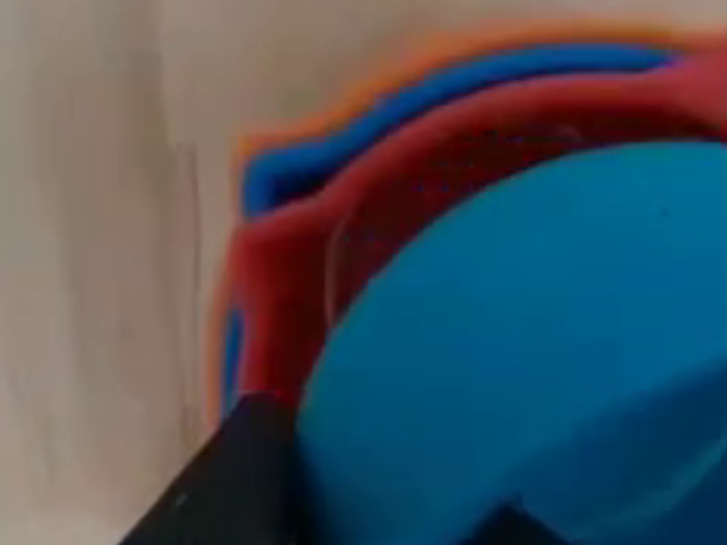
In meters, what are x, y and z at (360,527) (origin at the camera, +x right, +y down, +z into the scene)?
(-0.001, 0.021, 0.083)

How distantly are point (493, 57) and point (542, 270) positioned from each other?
8.1cm

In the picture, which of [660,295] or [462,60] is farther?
[462,60]

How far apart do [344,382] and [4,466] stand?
0.118 m

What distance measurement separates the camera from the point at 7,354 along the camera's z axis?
18.0cm

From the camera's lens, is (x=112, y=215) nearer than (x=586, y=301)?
No

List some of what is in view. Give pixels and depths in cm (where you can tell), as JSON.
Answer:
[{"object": "light blue cup", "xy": [722, 410], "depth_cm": 12.5}, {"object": "red cup", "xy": [317, 255]}]

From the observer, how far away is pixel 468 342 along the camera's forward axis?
8.8 cm

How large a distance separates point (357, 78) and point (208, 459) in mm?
96

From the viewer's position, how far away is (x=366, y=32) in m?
0.166

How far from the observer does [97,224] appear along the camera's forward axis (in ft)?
0.568

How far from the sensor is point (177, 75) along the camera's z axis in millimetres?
166

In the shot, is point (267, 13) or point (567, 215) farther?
point (267, 13)

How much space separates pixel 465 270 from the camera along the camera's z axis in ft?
0.311

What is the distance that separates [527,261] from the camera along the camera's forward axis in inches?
3.64

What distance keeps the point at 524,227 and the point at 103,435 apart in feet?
0.379

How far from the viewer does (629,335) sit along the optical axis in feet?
0.274

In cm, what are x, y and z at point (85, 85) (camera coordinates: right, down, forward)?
(-4.7, -3.2, 16.5)
